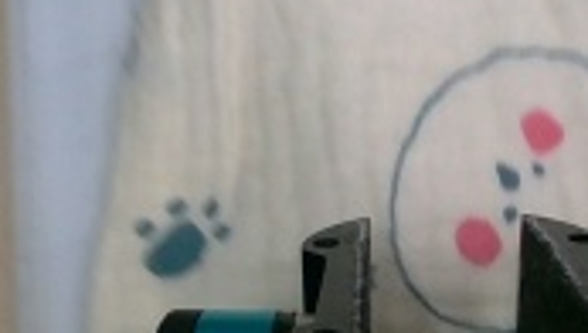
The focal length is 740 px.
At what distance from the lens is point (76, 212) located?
0.450 ft

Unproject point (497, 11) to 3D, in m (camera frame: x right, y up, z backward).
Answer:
(0.039, 0.029, -0.140)

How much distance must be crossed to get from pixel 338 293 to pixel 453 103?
2.49 inches

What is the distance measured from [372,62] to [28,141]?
67 mm

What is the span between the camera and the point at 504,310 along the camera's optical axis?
111mm

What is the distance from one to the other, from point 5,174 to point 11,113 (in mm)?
13

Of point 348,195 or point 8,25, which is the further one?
point 8,25

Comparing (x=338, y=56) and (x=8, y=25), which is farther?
(x=8, y=25)

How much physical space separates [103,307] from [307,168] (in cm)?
4.2

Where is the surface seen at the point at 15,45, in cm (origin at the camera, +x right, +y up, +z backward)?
(-5.6, 2.4, -15.9)

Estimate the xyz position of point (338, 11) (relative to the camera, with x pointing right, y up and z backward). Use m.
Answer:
(0.009, 0.029, -0.147)

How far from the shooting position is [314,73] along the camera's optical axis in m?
0.141

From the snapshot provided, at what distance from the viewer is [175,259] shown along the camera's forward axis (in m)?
0.128

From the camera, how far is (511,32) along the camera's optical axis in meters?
0.137

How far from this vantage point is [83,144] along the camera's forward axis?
144 mm

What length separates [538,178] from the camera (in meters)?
0.122

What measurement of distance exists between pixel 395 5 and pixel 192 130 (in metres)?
0.046

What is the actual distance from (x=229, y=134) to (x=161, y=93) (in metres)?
0.017

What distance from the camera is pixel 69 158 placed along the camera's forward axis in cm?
14.3

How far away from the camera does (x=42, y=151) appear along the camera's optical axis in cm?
14.5

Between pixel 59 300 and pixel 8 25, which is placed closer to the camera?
pixel 59 300
